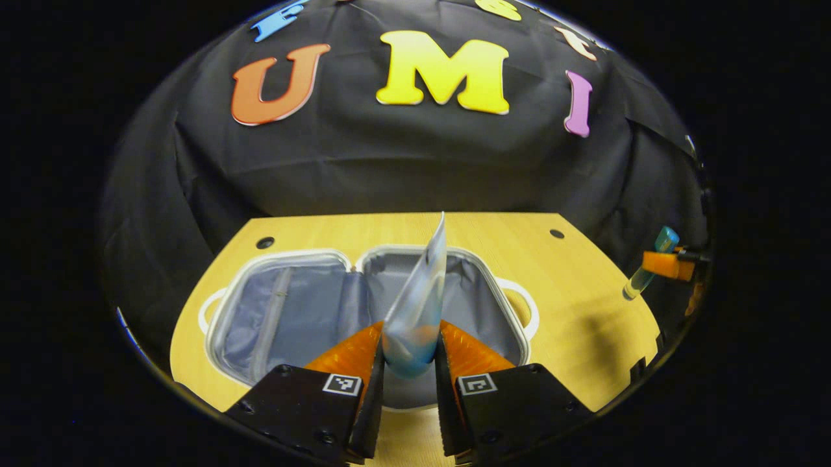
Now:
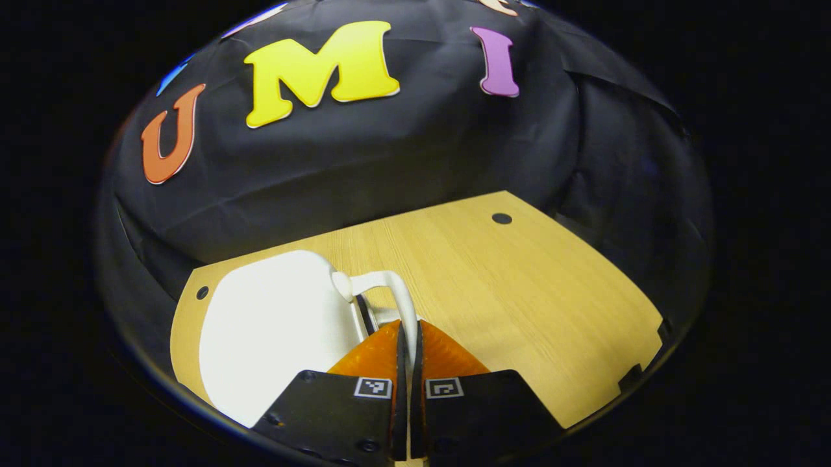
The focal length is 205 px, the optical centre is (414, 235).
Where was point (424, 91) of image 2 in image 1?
[525, 118]
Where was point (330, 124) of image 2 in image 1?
[450, 122]
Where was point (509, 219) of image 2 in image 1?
[562, 236]
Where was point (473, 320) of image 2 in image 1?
[539, 301]
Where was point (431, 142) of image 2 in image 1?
[520, 160]
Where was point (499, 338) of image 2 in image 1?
[556, 317]
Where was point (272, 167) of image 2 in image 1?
[386, 142]
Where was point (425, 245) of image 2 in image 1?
[501, 241]
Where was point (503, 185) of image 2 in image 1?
[558, 209]
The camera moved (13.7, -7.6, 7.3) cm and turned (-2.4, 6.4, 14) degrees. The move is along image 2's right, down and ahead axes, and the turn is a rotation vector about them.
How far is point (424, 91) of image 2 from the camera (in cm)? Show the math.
In image 1: (525, 118)
Lens distortion: too large to triangulate
Depth by eye ≈ 35.9 cm
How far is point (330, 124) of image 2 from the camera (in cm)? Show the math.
In image 1: (450, 122)
Lens distortion: too large to triangulate
Depth by eye ≈ 34.9 cm
